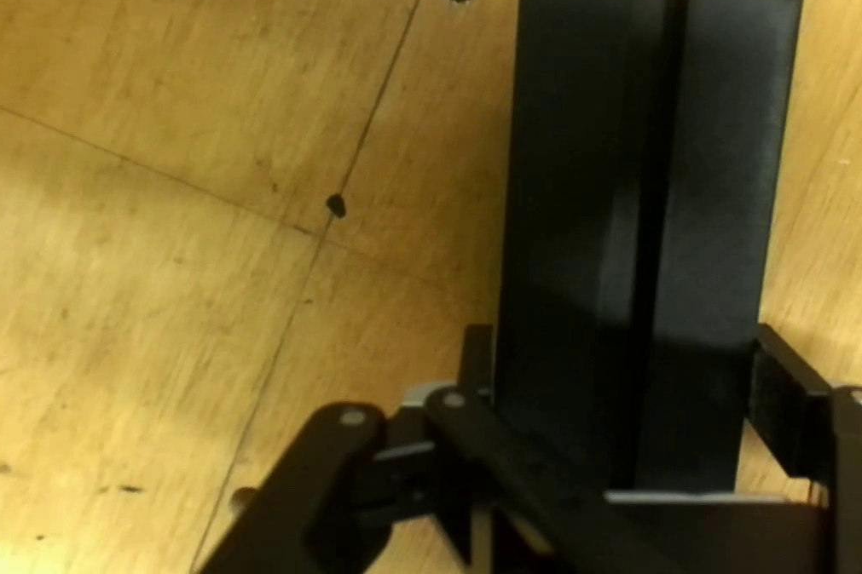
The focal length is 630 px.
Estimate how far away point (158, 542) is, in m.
0.18
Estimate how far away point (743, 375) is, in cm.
15.2
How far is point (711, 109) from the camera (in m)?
0.14
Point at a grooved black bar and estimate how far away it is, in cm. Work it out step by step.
Pixel: (740, 27)
Opposite edges: (664, 230), (767, 240)
Span in the image = √((767 - 664)² + (240 - 230)²) = 103 px
Actual span ≈ 2.4 cm
Depth = focal length × actual span / span in the image = 630 × 2.4 / 103 = 14.7 cm
